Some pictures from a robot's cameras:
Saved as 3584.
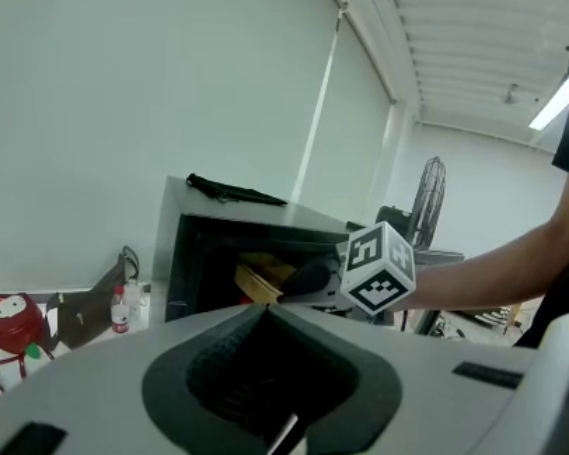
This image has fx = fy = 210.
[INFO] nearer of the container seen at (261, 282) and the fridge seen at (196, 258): The fridge
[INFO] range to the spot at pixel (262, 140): 1.122 m
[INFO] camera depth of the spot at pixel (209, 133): 0.863 m
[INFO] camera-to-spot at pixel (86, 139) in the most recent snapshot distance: 0.497 m
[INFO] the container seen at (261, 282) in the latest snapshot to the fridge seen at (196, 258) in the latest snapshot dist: 0.171 m
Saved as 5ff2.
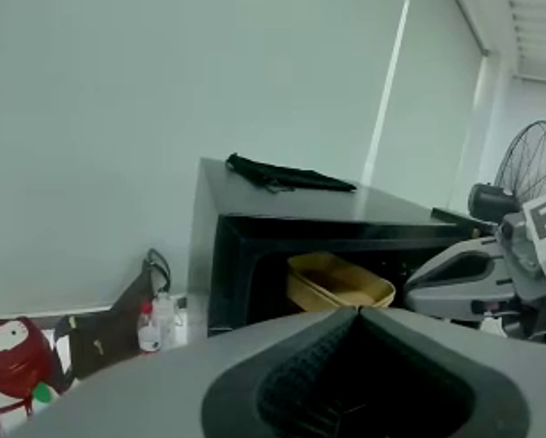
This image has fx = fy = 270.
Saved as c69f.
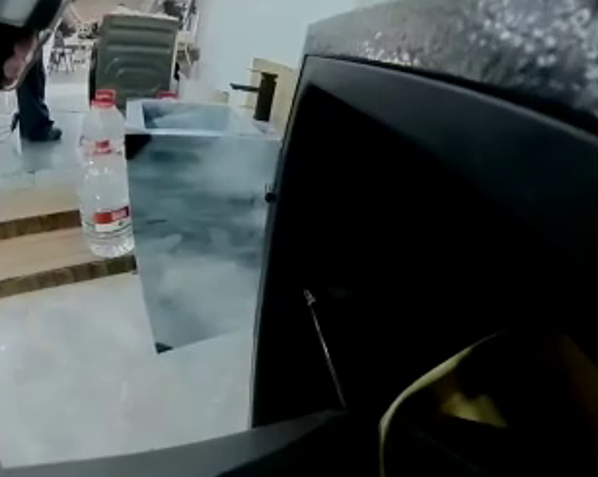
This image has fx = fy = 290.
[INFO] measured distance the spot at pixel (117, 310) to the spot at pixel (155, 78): 1.472 m
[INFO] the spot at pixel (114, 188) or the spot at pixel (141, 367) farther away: The spot at pixel (114, 188)
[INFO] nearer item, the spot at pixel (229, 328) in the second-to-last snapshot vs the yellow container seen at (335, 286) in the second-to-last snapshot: The spot at pixel (229, 328) in the second-to-last snapshot
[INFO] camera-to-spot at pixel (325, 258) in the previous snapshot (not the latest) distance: 0.488 m
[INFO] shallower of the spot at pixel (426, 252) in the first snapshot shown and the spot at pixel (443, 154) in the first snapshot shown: The spot at pixel (426, 252) in the first snapshot shown
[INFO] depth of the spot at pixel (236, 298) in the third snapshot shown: 1.200 m
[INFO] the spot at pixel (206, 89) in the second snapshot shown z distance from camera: 0.819 m
